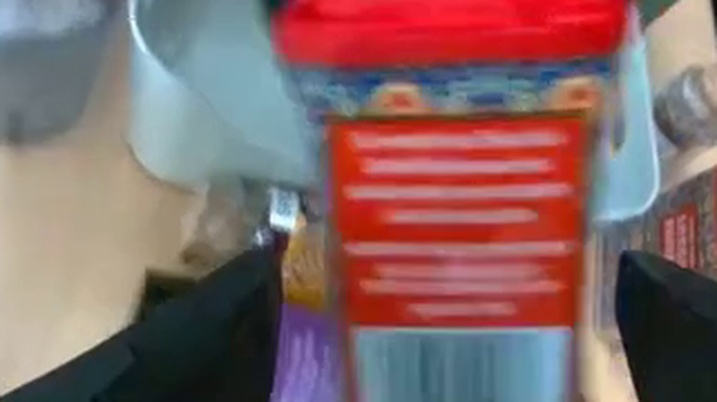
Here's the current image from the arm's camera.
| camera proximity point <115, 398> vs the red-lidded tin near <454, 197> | point <115, 398> |
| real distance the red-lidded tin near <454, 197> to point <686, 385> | 4.3 centimetres |
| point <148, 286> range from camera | 21.7 centimetres |
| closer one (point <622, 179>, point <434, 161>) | point <434, 161> |
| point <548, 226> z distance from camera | 11.5 centimetres |
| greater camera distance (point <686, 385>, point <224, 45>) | point <224, 45> |
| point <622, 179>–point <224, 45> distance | 17.0 centimetres |
